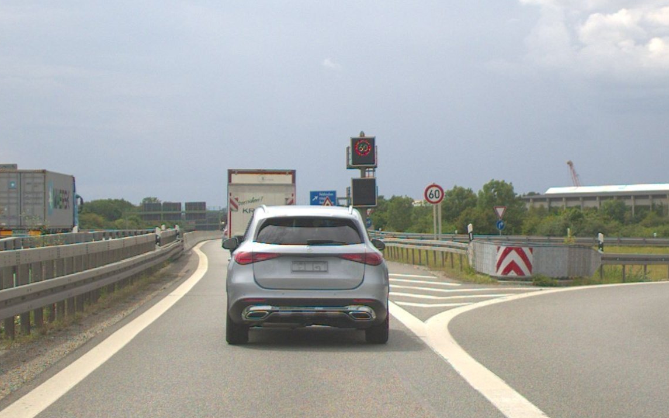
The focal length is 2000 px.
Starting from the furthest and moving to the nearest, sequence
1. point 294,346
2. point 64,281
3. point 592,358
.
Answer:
point 64,281 → point 294,346 → point 592,358

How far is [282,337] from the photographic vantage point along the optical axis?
24.5 meters

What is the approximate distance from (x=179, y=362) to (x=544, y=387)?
4.56m

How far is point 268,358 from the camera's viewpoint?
20.5 metres

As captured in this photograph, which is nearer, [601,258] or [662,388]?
[662,388]

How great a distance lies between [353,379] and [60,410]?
349cm

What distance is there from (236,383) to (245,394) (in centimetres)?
107

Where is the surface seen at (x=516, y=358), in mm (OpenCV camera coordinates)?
(1895, 1549, 20826)

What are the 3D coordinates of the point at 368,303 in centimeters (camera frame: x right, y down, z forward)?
(37, 100, 2127)

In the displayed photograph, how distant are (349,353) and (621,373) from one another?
366 cm

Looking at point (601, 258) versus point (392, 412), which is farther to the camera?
point (601, 258)

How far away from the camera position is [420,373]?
18794mm

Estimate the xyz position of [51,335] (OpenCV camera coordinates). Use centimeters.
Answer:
(-355, 158, 2509)

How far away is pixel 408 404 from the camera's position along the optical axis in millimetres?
15859

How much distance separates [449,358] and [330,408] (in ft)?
18.7

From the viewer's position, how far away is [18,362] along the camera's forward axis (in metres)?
21.2

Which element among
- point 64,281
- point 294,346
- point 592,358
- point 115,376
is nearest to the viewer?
point 115,376

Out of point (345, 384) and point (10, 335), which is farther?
point (10, 335)

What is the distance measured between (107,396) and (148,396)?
361mm

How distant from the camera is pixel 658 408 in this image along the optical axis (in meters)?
15.6

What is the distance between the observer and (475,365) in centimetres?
1990

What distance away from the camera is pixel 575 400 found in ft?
53.0

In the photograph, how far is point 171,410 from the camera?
15431 mm
